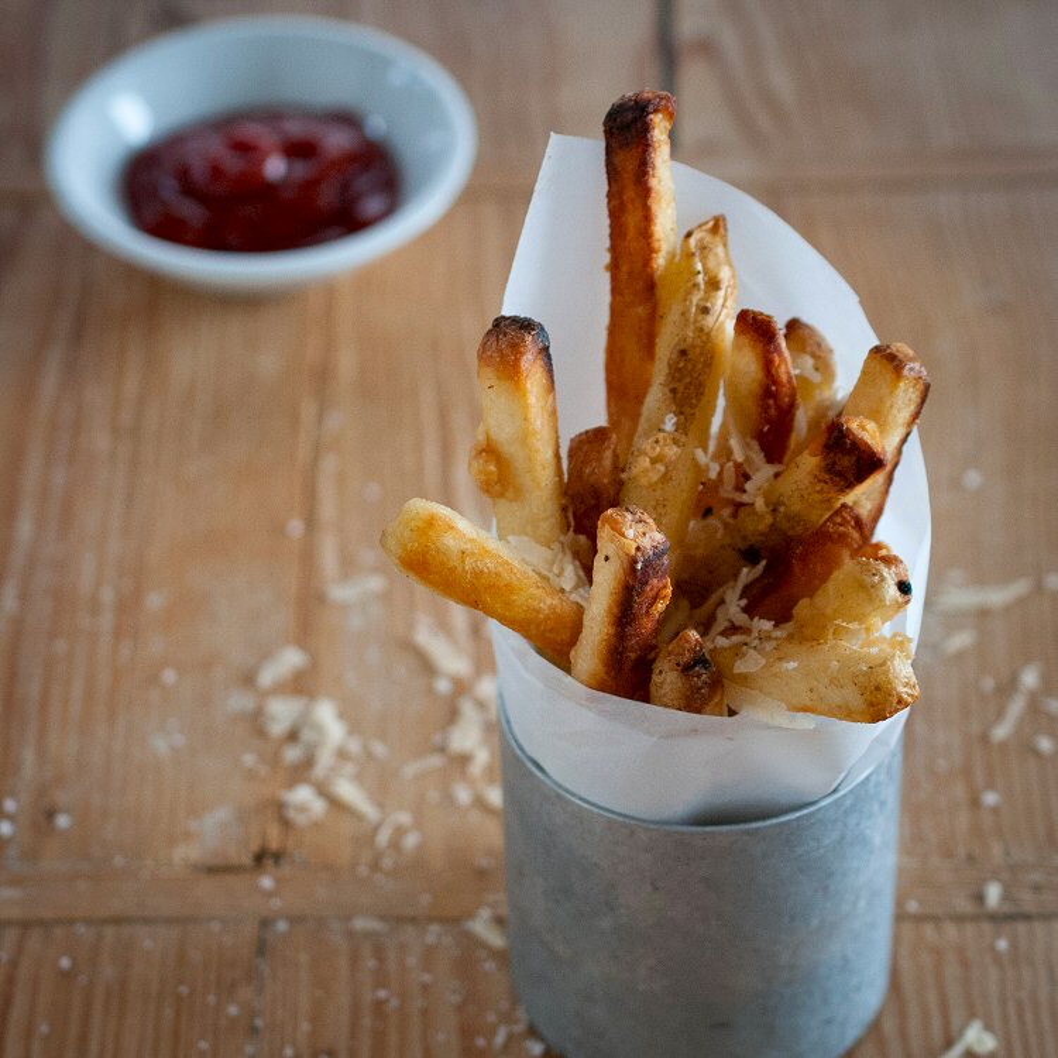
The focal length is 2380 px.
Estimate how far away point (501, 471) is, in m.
0.382
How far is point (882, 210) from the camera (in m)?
0.631
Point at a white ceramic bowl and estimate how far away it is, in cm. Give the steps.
Pixel: (253, 83)
Opposite edges: (50, 151), (473, 117)
Apparent span = √((473 − 50)² + (151 − 117)²) = 424 px
Actual span ≈ 11.5 cm
Distance from the camera = focal length × actual span ÷ apparent span = 2380 × 11.5 ÷ 424 = 64.6 cm
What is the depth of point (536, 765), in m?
0.408
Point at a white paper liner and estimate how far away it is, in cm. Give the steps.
Pixel: (651, 734)
Opposite edges: (594, 141), (707, 818)
Apparent span = √((707 − 594)² + (818 − 141)²) = 686 px
Actual span ≈ 11.6 cm
Distance from the camera = focal length × actual span ÷ apparent span = 2380 × 11.6 ÷ 686 = 40.2 cm
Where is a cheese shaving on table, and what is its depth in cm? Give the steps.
Pixel: (981, 596)
Opposite edges: (933, 603), (1034, 586)
Apparent span = √((1034 − 933)² + (603 − 586)²) = 102 px
Actual span ≈ 2.3 cm
Distance from the camera = focal length × actual span ÷ apparent span = 2380 × 2.3 ÷ 102 = 53.7 cm
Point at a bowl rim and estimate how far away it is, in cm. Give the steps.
Pixel: (277, 260)
Opposite edges: (52, 196), (476, 137)
Apparent span = √((476 − 52)² + (196 − 137)²) = 428 px
Actual span ≈ 10.6 cm
Distance from the camera = focal length × actual span ÷ apparent span = 2380 × 10.6 ÷ 428 = 58.9 cm
